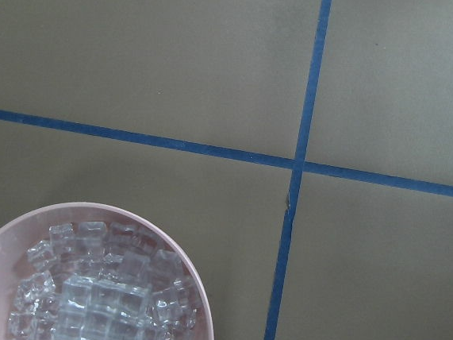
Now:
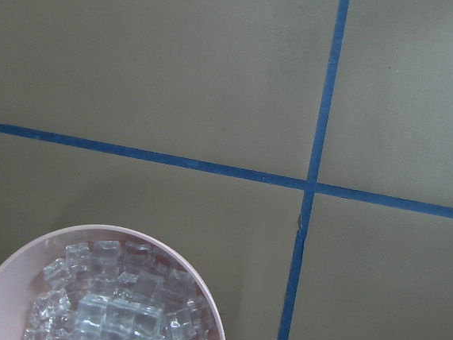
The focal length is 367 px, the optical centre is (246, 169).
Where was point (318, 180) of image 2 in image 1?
[306, 159]
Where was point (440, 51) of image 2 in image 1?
[427, 27]
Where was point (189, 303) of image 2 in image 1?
[176, 282]
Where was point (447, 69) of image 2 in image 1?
[435, 45]
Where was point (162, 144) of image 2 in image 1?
[147, 125]
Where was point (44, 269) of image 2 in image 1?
[28, 251]
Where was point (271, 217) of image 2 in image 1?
[259, 197]
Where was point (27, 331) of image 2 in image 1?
[12, 315]
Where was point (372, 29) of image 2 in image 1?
[359, 6]
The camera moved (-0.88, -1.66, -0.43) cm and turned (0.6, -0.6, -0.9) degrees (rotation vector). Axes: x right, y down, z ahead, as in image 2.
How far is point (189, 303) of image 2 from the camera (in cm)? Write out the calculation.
Same point in image 1: (176, 282)
Lens distortion: small
Without the rotation = (176, 282) rotated by (-0.6, 0.6, 0.9) degrees = (178, 285)
Parallax in y = 285 - 303 = -18 px
Pixels from centre = 285 - 169 = 116 px
Depth = (focal length · move down - pixels from centre · move ahead) / parallax = (367 · (-1.66) - 116 · (-0.43)) / (-18) = (-609.22 - (-49.88)) / (-18) = -559.34 / (-18) = 31.1 cm
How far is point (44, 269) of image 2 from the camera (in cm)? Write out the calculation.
Same point in image 1: (28, 251)
Lens distortion: small
Without the rotation = (28, 251) rotated by (-0.6, 0.6, 0.9) degrees = (31, 251)
Parallax in y = 251 - 269 = -18 px
Pixels from centre = 251 - 169 = 82 px
Depth = (focal length · move down - pixels from centre · move ahead) / parallax = (367 · (-1.66) - 82 · (-0.43)) / (-18) = (-609.22 - (-35.26)) / (-18) = -573.96 / (-18) = 31.9 cm
